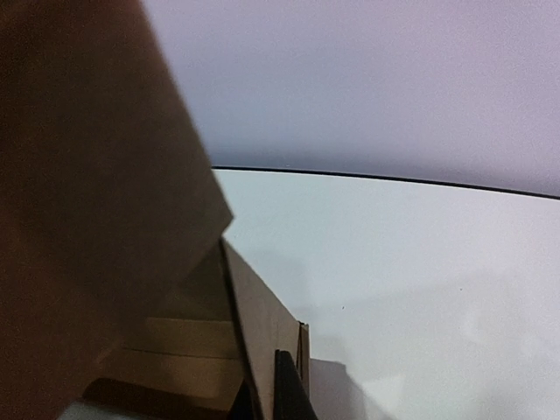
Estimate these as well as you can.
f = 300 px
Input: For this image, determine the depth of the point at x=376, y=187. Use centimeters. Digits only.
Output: 40.5
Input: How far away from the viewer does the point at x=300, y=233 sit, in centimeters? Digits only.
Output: 35.7
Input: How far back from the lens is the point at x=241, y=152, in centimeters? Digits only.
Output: 53.4
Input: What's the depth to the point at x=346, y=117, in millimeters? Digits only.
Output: 433
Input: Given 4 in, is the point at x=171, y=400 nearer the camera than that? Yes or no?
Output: no
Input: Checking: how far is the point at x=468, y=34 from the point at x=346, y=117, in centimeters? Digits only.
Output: 22.5
